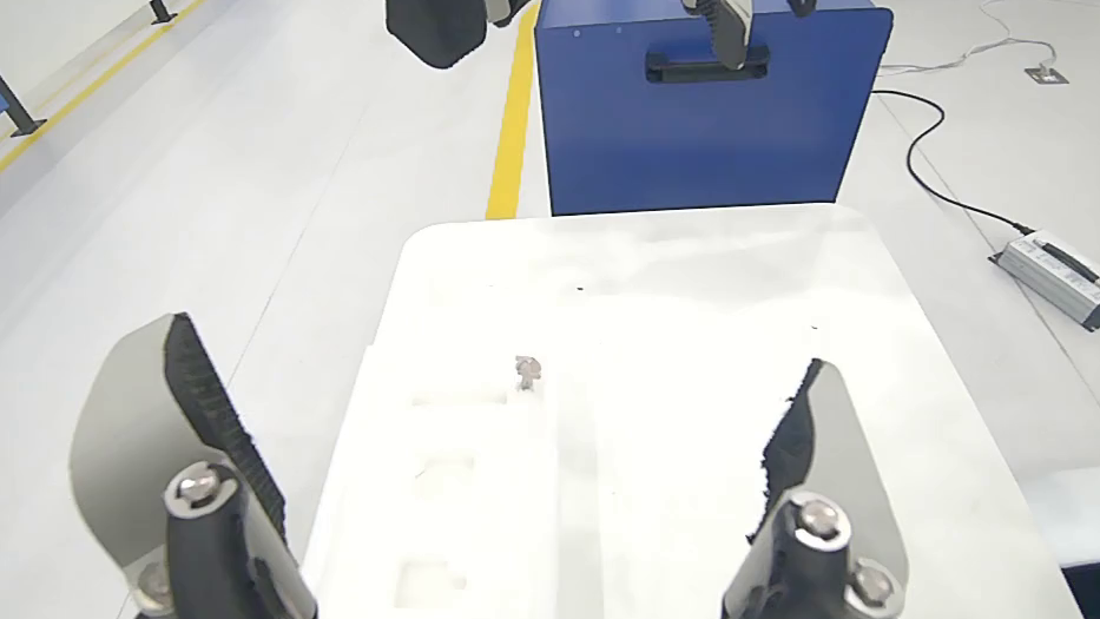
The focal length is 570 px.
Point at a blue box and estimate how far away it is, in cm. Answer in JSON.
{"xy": [627, 142], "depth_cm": 75.6}
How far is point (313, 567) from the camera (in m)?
0.44
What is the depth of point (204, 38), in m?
3.35
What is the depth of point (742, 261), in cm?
66.7
